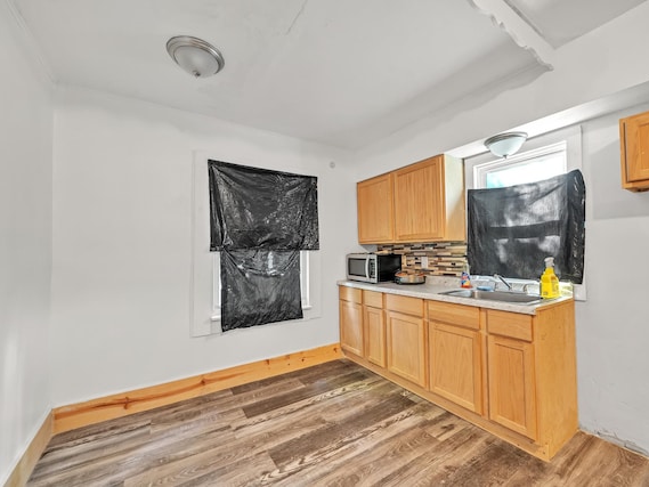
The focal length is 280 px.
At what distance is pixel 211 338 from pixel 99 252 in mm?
1115

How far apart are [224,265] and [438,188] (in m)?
2.07

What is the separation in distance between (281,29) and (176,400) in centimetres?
283

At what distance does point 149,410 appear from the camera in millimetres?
2256

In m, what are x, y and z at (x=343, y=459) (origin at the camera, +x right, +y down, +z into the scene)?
(0.12, 1.29, 1.69)

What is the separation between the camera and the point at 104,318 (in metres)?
2.15

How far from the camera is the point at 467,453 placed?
1.72 metres

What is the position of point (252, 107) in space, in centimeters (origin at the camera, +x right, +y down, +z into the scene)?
(-63, -119, 247)

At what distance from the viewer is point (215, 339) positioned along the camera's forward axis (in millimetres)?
2561

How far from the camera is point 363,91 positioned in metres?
2.23

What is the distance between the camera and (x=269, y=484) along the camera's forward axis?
4.97ft

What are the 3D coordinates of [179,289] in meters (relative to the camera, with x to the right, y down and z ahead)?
(-1.24, 0.39, 2.43)

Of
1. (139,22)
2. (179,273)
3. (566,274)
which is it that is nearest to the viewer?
(139,22)

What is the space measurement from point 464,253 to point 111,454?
3.07 metres

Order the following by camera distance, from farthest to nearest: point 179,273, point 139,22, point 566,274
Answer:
point 179,273
point 566,274
point 139,22

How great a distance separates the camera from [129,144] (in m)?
2.28

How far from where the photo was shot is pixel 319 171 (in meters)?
3.25

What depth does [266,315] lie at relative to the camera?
9.14ft

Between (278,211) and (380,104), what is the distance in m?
1.36

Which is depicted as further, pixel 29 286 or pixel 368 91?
pixel 368 91

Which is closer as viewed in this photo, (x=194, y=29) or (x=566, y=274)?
(x=194, y=29)

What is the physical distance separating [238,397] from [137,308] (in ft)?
3.67

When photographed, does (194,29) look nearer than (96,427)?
Yes
